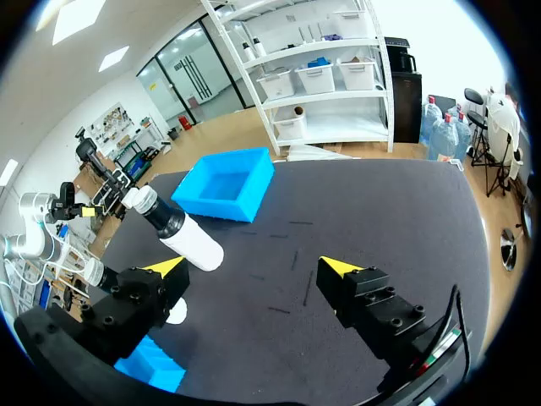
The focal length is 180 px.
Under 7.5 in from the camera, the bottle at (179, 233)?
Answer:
no
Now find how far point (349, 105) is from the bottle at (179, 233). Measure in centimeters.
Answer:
187.5 cm
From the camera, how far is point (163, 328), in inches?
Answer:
10.1 in
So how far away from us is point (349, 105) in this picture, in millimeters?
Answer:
1469 mm
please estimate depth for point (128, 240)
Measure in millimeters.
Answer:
525 mm
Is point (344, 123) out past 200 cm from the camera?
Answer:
no
